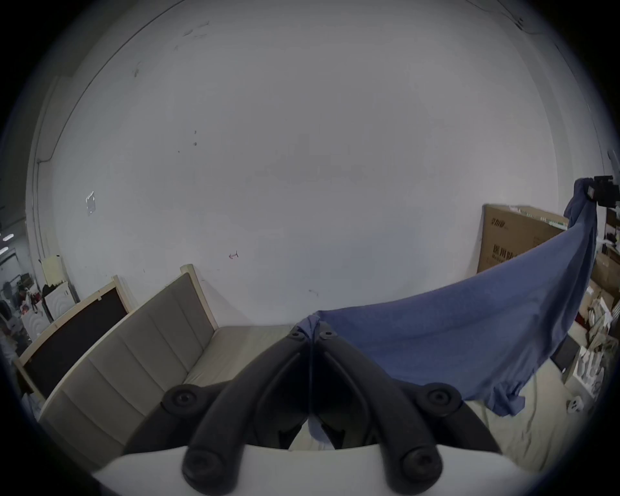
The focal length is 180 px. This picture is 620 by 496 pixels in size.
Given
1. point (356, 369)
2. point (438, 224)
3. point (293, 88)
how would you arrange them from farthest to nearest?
1. point (438, 224)
2. point (293, 88)
3. point (356, 369)

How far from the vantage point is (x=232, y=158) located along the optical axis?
25.66 inches

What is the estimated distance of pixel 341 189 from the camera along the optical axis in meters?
0.671

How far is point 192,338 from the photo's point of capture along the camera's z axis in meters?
0.668

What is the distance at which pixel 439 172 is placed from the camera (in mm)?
614

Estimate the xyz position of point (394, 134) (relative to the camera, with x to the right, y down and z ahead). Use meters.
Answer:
(0.331, -0.453, 0.585)

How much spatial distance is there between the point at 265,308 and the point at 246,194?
21.41 inches

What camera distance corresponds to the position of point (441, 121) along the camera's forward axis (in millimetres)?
535

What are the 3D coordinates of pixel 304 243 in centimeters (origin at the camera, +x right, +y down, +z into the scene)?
(-2.4, -2.0, 74.7)

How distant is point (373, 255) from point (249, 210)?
1.796 feet

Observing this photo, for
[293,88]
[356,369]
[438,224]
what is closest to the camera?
[356,369]

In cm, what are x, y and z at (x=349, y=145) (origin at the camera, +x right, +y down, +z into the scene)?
(14.9, -39.1, 61.7)

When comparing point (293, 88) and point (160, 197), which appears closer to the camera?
point (293, 88)

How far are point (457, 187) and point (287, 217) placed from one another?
77.2 cm

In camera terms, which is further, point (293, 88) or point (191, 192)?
point (191, 192)

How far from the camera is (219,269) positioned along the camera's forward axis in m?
0.808

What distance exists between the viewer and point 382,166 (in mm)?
632

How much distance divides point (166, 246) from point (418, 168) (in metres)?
1.266

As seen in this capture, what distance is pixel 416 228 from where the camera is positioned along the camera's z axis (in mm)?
699

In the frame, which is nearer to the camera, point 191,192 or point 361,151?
point 361,151

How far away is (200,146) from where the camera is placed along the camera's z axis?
634mm

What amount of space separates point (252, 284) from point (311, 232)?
1.223 ft

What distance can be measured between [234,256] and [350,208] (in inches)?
21.24
